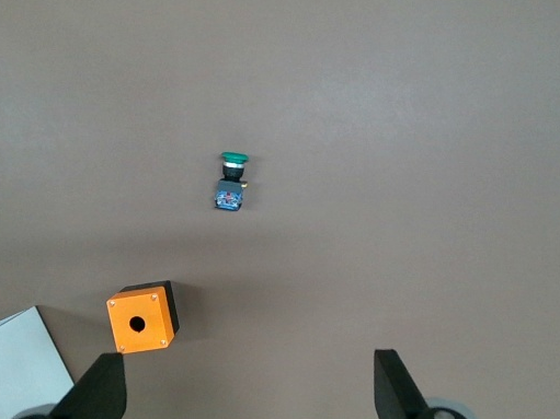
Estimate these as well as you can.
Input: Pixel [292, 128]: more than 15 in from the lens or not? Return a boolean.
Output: True
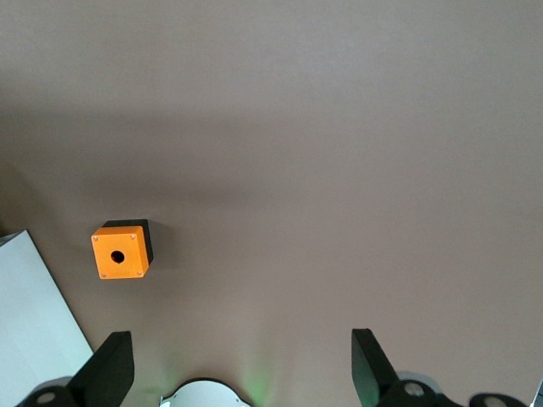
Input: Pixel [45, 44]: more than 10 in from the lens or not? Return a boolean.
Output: True
